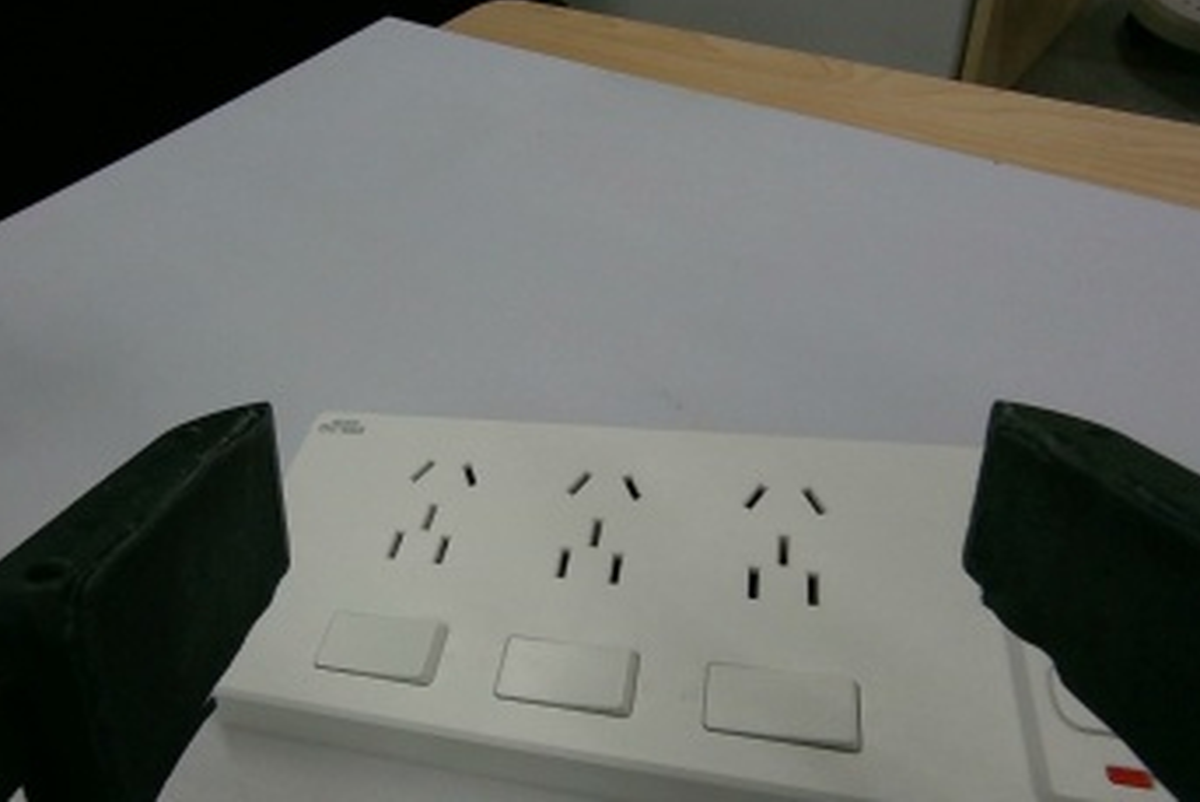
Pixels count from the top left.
(1) To grasp the blank rocker switch at (376, 646), what opening width is needed?
Solution: About 1.3 centimetres
(2) Compute the depth of the white power strip in camera coordinates.
Solution: About 16.9 centimetres
